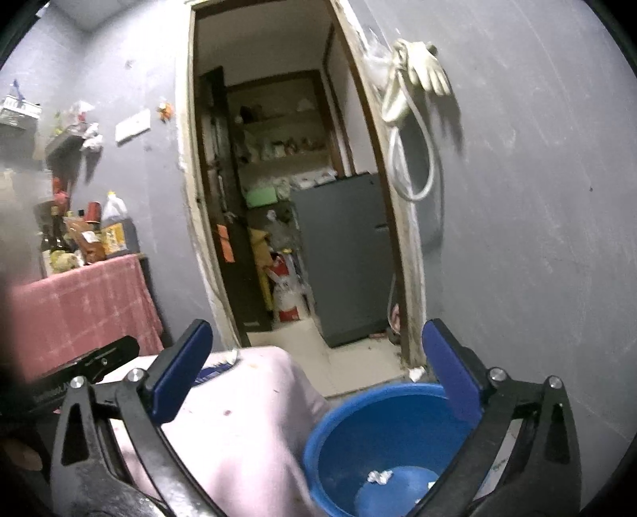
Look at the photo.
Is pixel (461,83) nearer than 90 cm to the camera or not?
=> yes
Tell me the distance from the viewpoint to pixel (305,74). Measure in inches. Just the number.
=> 70.6
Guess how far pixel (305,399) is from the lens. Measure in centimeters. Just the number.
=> 40.8
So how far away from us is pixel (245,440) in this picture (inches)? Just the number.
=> 8.1
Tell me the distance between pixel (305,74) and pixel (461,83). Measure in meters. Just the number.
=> 1.853
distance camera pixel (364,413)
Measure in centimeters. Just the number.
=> 34.1
